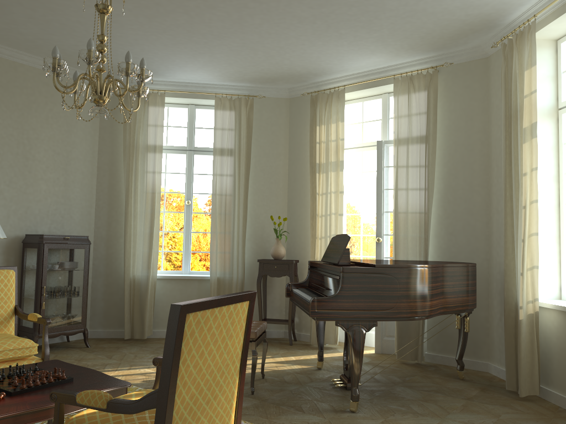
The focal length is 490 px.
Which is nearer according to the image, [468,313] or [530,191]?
[530,191]

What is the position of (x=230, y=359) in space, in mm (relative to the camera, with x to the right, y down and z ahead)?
(-246, 687, 2284)

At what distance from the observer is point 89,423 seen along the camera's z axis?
6.75ft

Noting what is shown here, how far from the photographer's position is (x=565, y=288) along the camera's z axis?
4611 mm

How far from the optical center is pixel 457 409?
4.03 m

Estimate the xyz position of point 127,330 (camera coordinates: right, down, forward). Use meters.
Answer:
(-2.07, 1.59, 6.53)

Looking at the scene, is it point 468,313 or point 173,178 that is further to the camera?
point 173,178

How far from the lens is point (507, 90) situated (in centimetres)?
480

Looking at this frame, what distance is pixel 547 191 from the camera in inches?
186

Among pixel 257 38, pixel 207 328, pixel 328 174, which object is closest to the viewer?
pixel 207 328

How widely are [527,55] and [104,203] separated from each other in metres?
5.42

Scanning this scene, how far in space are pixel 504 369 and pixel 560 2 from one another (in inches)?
139

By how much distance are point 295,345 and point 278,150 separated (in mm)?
2758

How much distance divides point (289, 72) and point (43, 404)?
5.05m

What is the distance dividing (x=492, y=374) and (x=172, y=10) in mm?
4984

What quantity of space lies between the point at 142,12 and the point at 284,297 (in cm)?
413

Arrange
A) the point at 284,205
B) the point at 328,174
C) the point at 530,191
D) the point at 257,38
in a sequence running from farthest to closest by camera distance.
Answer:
the point at 284,205, the point at 328,174, the point at 257,38, the point at 530,191

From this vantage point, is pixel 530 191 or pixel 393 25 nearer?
pixel 530 191

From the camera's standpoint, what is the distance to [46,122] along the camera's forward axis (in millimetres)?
6287

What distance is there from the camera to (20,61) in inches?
237

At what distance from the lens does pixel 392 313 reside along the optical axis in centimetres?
395

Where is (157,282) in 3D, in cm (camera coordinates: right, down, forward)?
(-175, 98, 684)

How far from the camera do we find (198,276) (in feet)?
22.5
